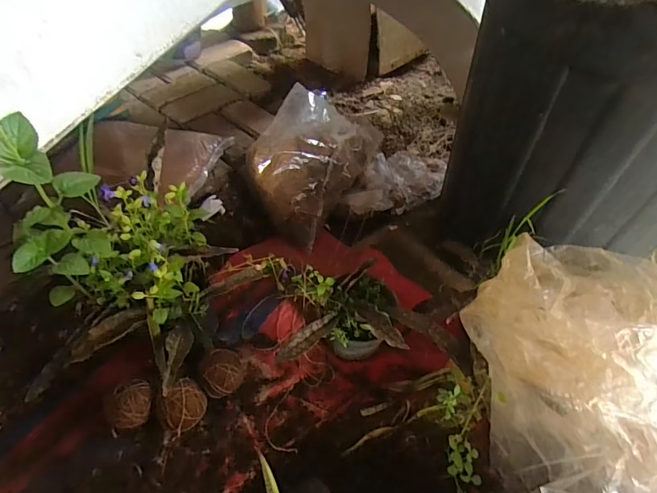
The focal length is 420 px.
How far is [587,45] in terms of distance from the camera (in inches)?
18.35

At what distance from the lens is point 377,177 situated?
96.1 cm

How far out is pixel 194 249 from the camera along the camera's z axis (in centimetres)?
61.1

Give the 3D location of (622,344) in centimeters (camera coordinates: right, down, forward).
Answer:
(29.6, 9.8, 42.3)

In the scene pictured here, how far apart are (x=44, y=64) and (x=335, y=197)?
1.844 feet

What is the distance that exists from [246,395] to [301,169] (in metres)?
0.453

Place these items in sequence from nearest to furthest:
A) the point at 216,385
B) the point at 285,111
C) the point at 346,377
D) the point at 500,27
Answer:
the point at 500,27, the point at 216,385, the point at 346,377, the point at 285,111

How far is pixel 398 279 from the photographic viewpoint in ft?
2.715

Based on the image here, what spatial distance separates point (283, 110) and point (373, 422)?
1.903 ft

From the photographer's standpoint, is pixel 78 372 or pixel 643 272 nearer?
pixel 643 272

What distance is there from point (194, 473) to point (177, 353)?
180 millimetres

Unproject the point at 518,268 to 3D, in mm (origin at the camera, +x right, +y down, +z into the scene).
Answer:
(246, 28, 542)

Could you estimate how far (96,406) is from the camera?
65.4cm

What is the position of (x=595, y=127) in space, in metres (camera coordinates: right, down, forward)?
(0.329, -0.146, 0.518)

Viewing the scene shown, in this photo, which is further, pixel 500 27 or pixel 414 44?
pixel 414 44

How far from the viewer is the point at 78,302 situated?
79.0 centimetres

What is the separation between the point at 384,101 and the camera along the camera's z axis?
1260 mm

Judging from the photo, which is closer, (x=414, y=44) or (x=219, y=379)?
(x=219, y=379)

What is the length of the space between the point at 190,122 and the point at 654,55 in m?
0.960

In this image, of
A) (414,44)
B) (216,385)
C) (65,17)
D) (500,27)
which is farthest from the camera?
(414,44)

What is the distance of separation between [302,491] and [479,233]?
494 mm

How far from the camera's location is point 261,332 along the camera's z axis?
740mm

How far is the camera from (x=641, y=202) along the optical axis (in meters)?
0.566
